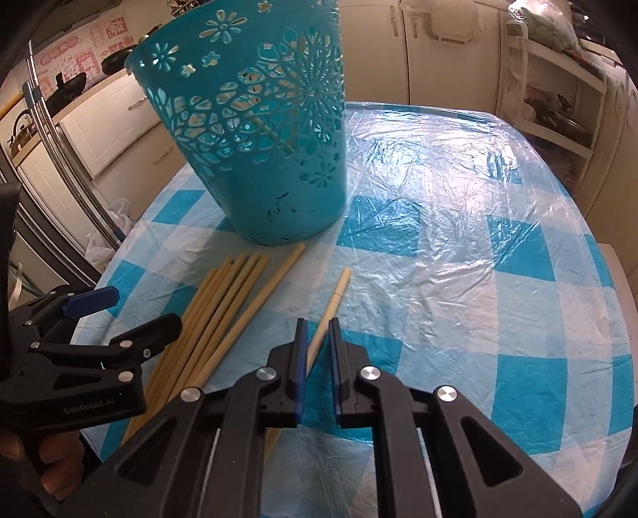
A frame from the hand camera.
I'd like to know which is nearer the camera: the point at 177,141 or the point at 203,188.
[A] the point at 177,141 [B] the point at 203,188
[A] the point at 177,141
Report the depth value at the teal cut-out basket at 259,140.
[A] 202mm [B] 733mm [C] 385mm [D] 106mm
[D] 106mm
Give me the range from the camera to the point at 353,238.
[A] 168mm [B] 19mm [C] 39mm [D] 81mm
[A] 168mm
